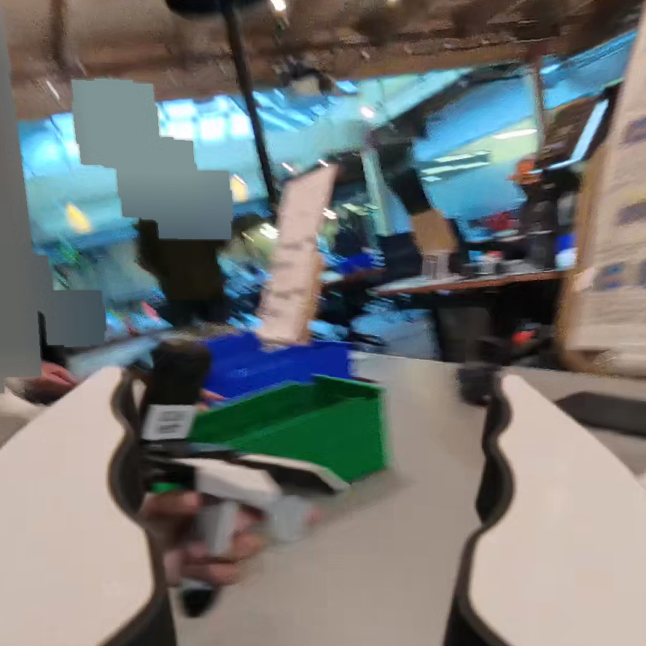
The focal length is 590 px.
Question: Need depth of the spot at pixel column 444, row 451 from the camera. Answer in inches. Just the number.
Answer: 29.6

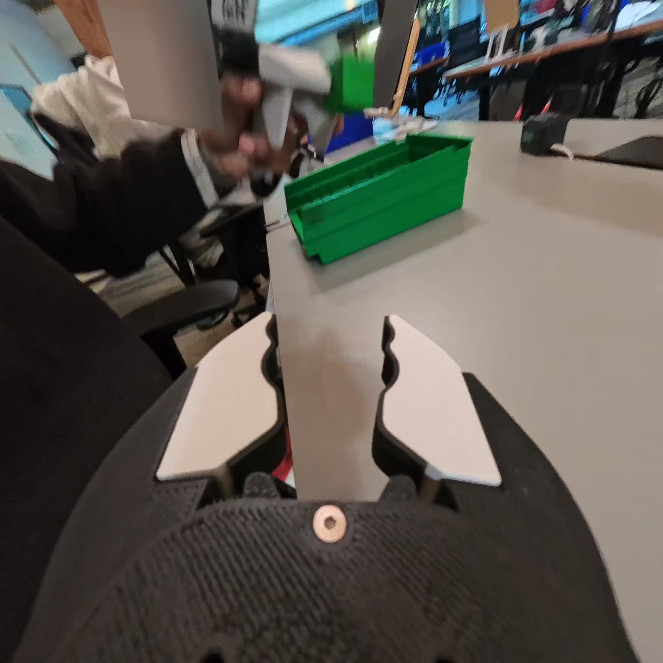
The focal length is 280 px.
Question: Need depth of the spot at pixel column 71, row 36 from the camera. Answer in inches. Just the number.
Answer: 153.0

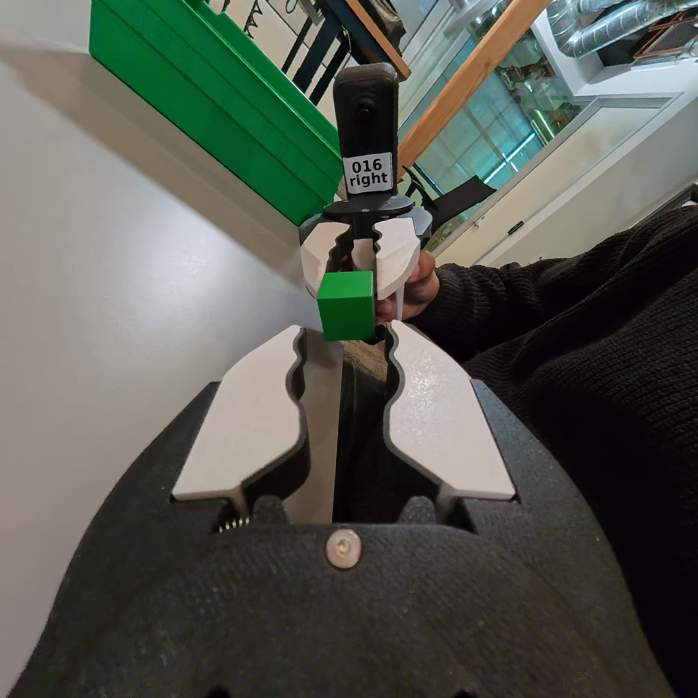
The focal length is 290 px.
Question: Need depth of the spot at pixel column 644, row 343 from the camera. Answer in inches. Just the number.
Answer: 8.6

